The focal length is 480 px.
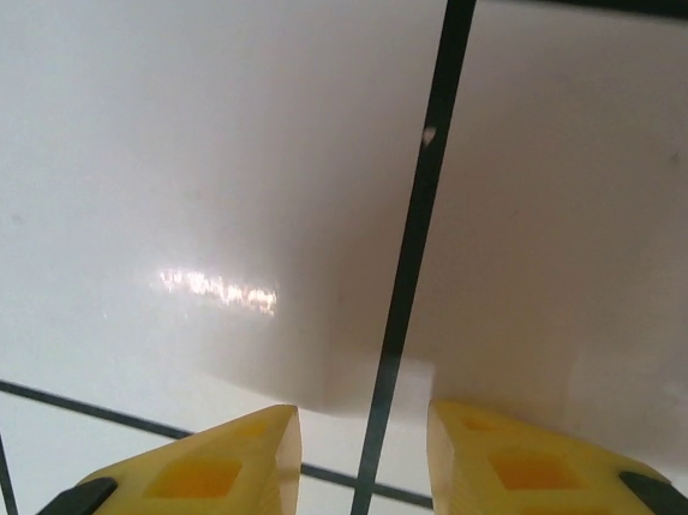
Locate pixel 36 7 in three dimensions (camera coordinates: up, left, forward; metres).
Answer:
(0.042, 0.052, 0.079)

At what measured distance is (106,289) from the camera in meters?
0.100

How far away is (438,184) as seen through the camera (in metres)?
0.076

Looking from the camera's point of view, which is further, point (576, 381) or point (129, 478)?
point (576, 381)

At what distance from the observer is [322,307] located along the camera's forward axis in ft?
0.296

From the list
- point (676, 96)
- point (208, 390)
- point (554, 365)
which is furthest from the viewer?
point (208, 390)

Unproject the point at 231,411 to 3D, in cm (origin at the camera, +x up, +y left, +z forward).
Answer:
(-3.4, 2.5, 10.6)

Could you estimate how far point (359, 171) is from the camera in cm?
7.8

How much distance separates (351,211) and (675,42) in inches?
2.04

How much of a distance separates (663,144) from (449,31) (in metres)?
0.035

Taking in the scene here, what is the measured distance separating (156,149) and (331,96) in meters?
0.034

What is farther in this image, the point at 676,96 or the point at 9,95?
the point at 9,95

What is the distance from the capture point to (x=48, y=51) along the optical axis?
82 mm

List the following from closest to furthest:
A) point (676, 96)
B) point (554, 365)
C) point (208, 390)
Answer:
point (676, 96), point (554, 365), point (208, 390)

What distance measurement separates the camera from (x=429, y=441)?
0.291ft

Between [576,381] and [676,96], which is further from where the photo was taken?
[576,381]

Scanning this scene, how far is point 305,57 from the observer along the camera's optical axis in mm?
73

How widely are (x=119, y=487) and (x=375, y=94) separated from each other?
66 millimetres

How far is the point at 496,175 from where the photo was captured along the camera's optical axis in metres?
0.074

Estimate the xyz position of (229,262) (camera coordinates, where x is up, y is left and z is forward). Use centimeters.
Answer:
(-0.1, 2.2, 9.1)

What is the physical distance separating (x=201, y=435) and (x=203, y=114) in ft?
0.174

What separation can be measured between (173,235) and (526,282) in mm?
65

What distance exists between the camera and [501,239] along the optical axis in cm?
7.7
